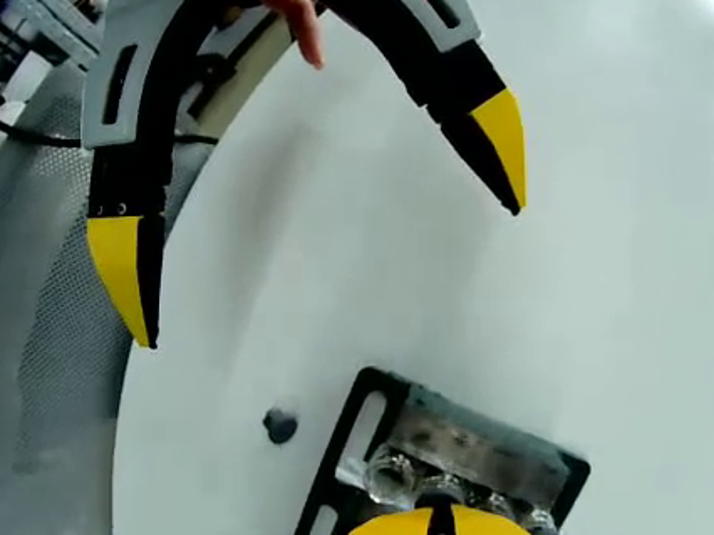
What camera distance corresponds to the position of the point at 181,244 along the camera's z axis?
9.09 inches

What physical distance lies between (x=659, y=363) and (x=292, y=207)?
0.235 m

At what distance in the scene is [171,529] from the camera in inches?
7.46

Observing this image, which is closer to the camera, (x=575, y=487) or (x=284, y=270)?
(x=575, y=487)

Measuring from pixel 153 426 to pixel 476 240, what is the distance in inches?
9.78

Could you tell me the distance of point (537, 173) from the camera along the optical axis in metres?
0.183

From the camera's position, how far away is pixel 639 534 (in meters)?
0.114

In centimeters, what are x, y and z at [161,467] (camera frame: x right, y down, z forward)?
(-15.1, 13.1, 20.1)

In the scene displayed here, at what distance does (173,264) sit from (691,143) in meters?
0.380

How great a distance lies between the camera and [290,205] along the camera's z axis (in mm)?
214

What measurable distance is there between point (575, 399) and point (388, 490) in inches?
4.29

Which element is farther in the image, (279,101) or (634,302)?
(279,101)

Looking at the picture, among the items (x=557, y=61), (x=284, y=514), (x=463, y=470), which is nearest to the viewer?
(x=463, y=470)

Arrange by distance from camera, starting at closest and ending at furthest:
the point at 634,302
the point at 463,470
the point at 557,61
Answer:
the point at 463,470 < the point at 634,302 < the point at 557,61

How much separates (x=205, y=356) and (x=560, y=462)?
206mm

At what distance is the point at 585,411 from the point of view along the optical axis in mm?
146

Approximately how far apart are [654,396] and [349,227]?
200 millimetres

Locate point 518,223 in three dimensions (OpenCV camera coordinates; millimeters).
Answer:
(86, -26, 178)

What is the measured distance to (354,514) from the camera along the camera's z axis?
159mm

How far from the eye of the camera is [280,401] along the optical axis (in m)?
0.188

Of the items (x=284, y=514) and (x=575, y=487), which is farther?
(x=284, y=514)

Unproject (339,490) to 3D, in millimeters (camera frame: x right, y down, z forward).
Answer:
(-14, 118, 165)

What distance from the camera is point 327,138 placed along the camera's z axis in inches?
8.66
